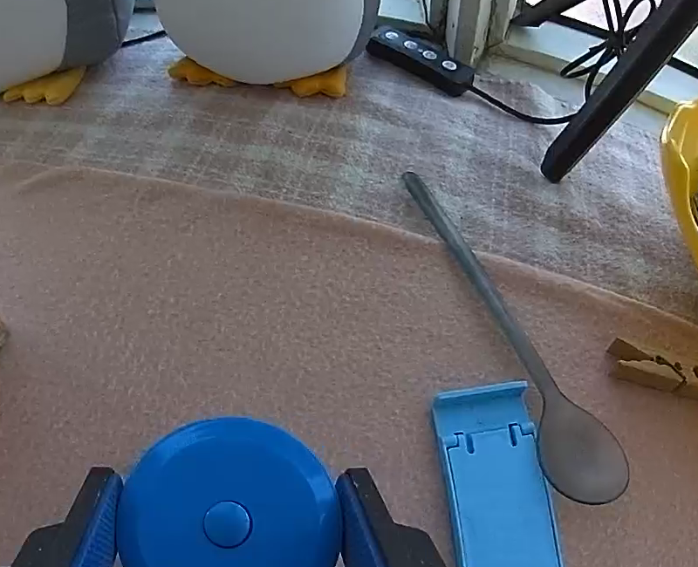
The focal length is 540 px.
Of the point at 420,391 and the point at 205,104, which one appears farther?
the point at 205,104

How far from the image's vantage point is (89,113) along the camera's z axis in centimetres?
28.6

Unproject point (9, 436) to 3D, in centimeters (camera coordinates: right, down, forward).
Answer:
(-12.8, 5.7, 16.9)

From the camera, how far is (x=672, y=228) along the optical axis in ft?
0.841

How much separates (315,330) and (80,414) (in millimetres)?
95

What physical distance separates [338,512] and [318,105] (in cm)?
23.4

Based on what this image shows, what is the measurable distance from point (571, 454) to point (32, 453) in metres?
0.199

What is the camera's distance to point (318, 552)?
10.0 cm

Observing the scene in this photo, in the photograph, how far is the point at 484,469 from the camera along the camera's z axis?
6.82 inches

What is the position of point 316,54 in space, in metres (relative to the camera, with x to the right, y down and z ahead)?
(-0.012, -0.123, 0.271)

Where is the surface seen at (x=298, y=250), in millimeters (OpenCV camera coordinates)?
(-21, -14, 226)

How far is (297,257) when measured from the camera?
0.224 m

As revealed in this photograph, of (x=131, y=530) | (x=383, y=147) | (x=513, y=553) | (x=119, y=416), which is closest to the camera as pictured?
(x=131, y=530)

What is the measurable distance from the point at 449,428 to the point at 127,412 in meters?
0.116

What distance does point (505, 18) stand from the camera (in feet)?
1.011

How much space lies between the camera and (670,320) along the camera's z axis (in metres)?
0.219

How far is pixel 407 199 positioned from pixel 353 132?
5.3cm

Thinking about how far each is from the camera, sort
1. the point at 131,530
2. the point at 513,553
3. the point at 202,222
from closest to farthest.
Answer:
the point at 131,530 → the point at 513,553 → the point at 202,222

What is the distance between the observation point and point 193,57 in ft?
0.917

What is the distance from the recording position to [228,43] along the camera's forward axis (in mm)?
265

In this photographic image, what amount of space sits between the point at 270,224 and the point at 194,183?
0.049 m

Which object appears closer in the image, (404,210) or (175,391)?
(175,391)

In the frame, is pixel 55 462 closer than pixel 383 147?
Yes
